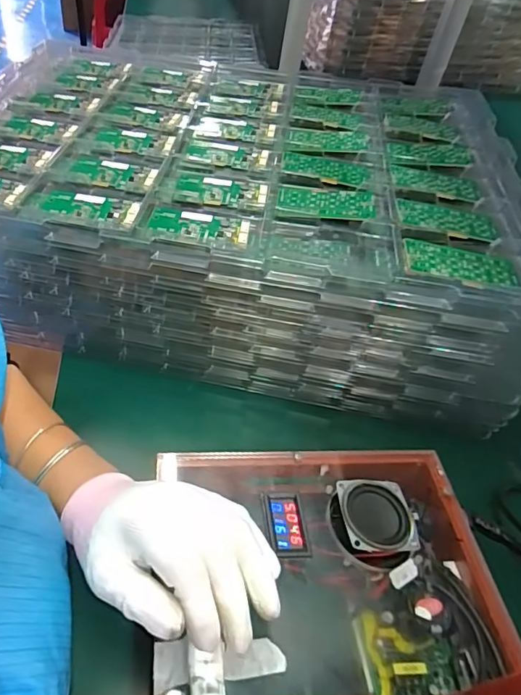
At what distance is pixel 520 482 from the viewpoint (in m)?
0.528

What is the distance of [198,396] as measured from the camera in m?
0.554

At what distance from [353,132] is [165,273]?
0.320 metres

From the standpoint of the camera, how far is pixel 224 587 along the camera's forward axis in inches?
11.19

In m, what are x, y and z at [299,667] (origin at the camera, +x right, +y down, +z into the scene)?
(0.019, 0.193, 0.324)

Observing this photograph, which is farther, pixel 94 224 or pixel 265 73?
pixel 265 73

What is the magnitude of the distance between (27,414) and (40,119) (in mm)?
386

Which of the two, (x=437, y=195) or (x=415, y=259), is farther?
(x=437, y=195)

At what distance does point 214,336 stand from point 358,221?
0.179m

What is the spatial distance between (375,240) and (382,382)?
143 millimetres

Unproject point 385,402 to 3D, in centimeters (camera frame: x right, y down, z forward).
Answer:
(12.3, 4.9, 53.0)

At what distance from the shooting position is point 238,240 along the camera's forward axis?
1.396 ft

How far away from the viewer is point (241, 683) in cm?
30.9

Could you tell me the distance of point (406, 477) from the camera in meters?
0.426

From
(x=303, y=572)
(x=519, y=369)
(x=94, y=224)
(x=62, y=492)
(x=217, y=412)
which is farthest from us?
(x=217, y=412)

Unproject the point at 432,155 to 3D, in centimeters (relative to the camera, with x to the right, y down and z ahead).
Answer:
(19.2, -22.9, 56.1)

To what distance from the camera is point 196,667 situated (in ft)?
0.930

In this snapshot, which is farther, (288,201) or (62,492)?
(288,201)

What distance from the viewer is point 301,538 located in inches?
14.61

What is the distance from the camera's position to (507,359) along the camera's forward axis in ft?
1.477

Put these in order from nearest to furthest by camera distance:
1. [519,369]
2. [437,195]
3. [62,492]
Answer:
[62,492]
[519,369]
[437,195]

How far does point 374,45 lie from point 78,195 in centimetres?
101.6

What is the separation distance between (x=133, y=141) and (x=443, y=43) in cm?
93.5
